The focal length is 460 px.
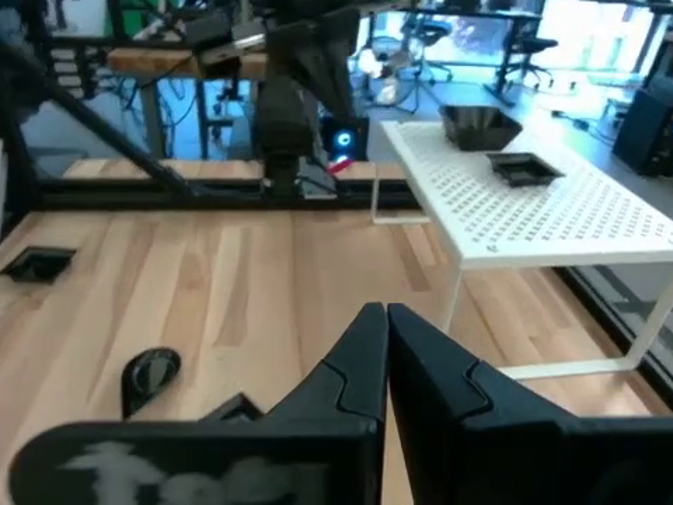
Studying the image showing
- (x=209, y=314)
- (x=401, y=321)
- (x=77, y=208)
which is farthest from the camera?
(x=77, y=208)

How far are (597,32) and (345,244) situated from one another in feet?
16.193

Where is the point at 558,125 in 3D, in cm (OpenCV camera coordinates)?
(190.5, -108.7, 381.0)

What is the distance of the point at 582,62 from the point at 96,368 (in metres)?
5.246

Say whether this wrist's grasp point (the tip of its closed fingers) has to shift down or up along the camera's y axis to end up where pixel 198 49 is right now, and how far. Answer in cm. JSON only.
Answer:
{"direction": "up", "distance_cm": 15.9}

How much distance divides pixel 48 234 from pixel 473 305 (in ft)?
1.830

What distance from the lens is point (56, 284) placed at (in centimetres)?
53.4

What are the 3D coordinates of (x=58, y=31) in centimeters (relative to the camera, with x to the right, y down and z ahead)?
(-95.9, -76.2, 158.5)

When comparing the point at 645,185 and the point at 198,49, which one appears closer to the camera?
the point at 198,49

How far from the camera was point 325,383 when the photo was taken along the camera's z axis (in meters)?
0.067

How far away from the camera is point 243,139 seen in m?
2.697

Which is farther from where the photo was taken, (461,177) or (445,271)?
(445,271)

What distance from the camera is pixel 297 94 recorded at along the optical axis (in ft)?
2.066

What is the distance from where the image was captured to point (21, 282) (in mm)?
533

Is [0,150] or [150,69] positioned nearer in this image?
[0,150]

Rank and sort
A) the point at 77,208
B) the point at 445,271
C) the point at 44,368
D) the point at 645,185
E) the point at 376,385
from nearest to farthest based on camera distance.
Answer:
1. the point at 376,385
2. the point at 44,368
3. the point at 445,271
4. the point at 77,208
5. the point at 645,185

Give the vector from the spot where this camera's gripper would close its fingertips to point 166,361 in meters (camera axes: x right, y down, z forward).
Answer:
(-0.175, 0.085, 0.327)

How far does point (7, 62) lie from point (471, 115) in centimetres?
56.7

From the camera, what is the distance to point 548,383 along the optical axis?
44.5 centimetres

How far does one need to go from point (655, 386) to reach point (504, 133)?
30.9 cm

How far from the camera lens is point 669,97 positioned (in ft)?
9.838

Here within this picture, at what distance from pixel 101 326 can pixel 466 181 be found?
0.407 meters

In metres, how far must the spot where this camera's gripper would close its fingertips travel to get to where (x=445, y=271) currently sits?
0.503

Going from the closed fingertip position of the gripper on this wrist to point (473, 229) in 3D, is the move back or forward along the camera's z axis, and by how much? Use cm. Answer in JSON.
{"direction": "forward", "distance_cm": 27.6}

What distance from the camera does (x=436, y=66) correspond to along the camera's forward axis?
450.7 cm

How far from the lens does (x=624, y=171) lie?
3109 mm

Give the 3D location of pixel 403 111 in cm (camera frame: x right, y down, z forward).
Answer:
(54.8, -115.6, 370.9)
